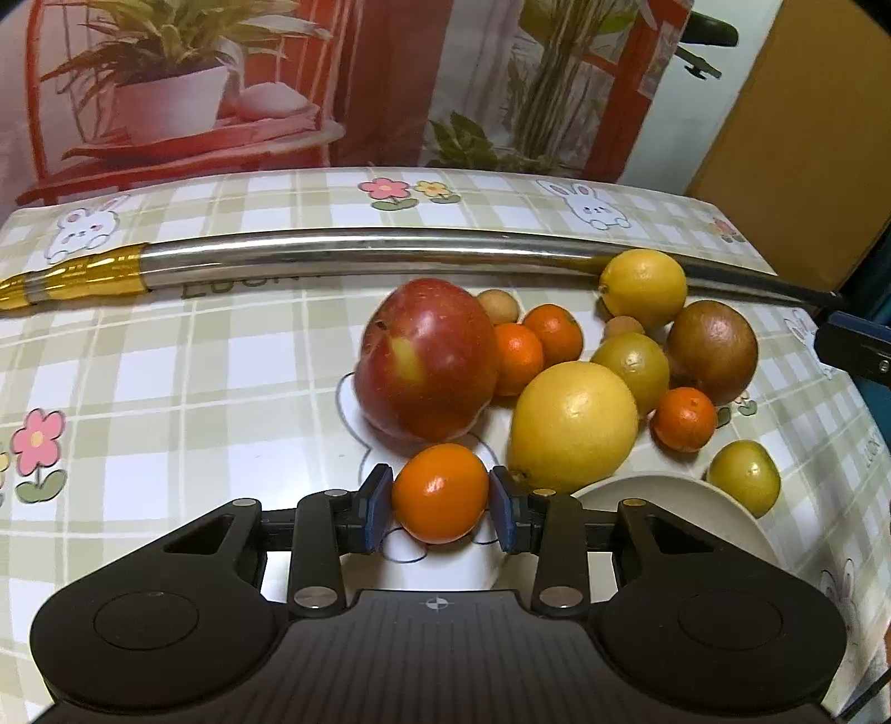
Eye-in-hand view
Operator: Say the green checked cloth seen at [196, 398] is blown rightward. Does it drift toward the middle or the edge of the image?
Robot: the middle
Operator: Would the orange seen at [440, 491] have a smaller row number than the red apple in an image array where row 0 is the top?
Robot: no
